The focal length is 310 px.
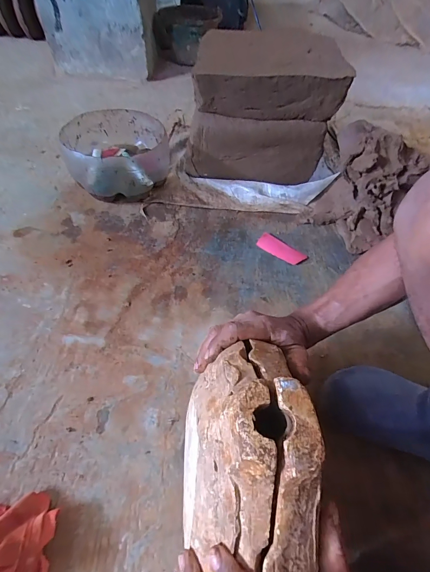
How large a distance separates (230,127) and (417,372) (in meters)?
0.614

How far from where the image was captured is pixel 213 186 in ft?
2.613

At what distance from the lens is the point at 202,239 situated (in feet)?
2.278

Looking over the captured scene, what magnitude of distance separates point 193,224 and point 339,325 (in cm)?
42.8

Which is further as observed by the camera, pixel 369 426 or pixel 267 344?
pixel 369 426

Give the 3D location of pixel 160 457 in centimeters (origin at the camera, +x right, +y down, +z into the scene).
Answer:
(-7.7, 24.1, 43.2)

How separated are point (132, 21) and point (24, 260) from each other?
3.268ft

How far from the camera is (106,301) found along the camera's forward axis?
1.896ft

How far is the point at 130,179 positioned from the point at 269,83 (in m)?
0.341

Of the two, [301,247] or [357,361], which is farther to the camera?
[301,247]

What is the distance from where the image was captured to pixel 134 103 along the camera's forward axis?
1.155 metres

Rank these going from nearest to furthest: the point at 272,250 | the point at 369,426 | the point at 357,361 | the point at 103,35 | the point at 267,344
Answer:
the point at 267,344
the point at 369,426
the point at 357,361
the point at 272,250
the point at 103,35

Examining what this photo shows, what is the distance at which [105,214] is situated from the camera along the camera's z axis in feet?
2.383

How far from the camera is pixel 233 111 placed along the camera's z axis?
67.4cm

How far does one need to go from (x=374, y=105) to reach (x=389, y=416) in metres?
1.141

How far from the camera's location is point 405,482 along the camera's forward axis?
0.425 meters

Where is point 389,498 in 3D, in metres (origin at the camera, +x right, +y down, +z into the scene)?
(0.235, 0.288, 0.416)

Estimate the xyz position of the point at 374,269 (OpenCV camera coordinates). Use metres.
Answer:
(0.208, -0.022, 0.401)

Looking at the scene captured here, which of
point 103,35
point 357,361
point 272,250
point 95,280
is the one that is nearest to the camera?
point 357,361

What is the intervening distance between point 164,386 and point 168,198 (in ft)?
1.510

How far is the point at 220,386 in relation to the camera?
0.288 m

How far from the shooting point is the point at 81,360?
0.508 metres

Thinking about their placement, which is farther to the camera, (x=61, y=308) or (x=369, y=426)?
(x=61, y=308)
